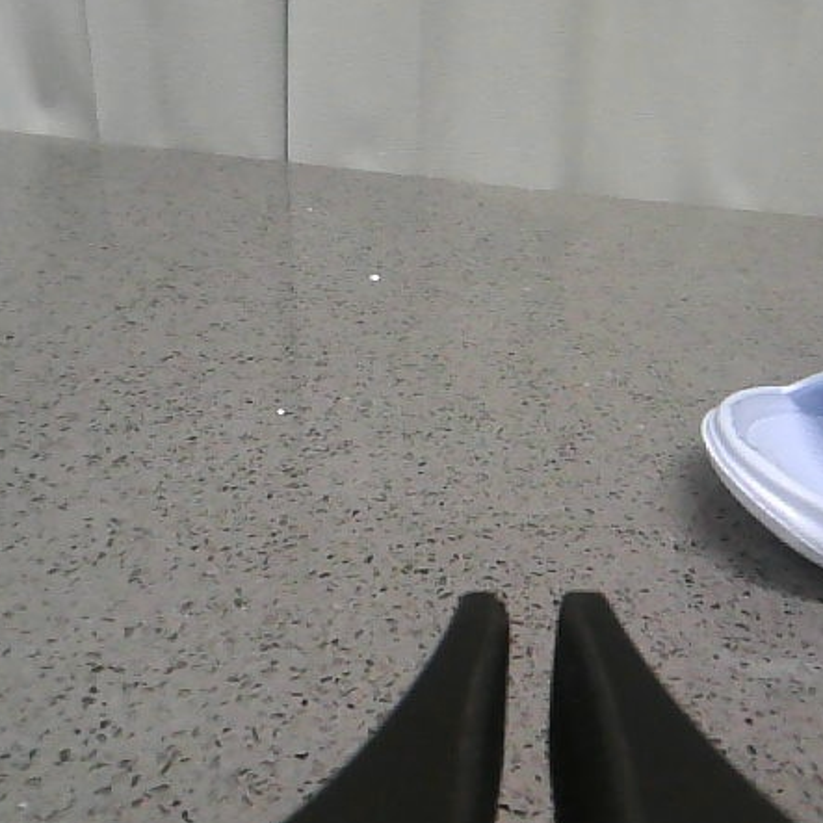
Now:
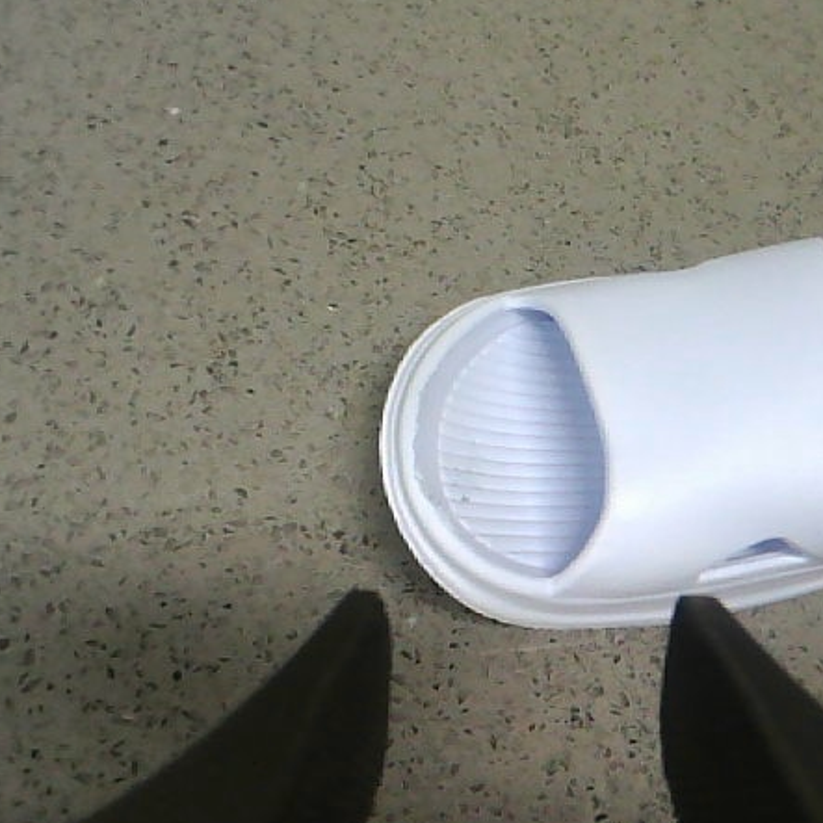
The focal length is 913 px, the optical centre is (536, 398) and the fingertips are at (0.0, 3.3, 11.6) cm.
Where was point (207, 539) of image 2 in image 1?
[568, 532]
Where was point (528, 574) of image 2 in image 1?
out of view
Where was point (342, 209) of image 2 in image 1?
[639, 383]
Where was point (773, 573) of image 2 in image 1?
out of view
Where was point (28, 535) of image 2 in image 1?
[438, 519]
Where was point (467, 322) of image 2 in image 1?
[760, 390]
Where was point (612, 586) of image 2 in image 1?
out of view
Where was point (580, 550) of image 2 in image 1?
out of view
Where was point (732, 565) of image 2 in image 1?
out of view
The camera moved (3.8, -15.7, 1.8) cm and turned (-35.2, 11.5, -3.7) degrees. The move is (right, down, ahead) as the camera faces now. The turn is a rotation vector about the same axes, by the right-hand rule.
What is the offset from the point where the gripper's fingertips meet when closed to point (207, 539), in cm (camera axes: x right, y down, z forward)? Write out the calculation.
Match in image 1: (568, 532)
Lens distortion: small
Without the rotation = (568, 532) rotated by (35.2, -11.5, 3.7) degrees = (381, -73)
Shift in y = -73 - 539 = -612 px
Pixels from centre = -73 - 398 = -471 px
Depth = (focal length * move down - pixels from centre * move ahead) / shift = (913 * (-15.7) - (-471) * 1.8) / (-612) = (-14334.1 - (-847.8)) / (-612) = -13486.3 / (-612) = 22.0 cm
Right of the camera = (x - centre x) * depth / focal length = (207 - 536) * 22.0 / 913 = -7.9 cm
Down from the camera = (y - centre y) * depth / focal length = (539 - 398) * 22.0 / 913 = 3.4 cm
From the fingertips = (right, down, depth) - fingertips = (-7.9, 3.4, 22.0) - (0.0, 3.3, 11.6) = (-7.9, 0.1, 10.4) cm
If I closed now, would that point be between the fingertips? no
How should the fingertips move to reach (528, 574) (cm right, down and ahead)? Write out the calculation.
Match in image 1: out of view, so can't triangulate
Depth ≈ 21.1 cm
Right of the camera = (x - centre x) * depth / focal length = (528 - 536) * 21.1 / 913 = -0.2 cm
Down from the camera = (y - centre y) * depth / focal length = (574 - 398) * 21.1 / 913 = 4.1 cm
From the fingertips = (right, down, depth) - fingertips = (-0.2, 4.1, 21.1) - (0.0, 3.3, 11.6) = (-0.2, 0.8, 9.5) cm
If I closed now, would that point be between the fingertips? no
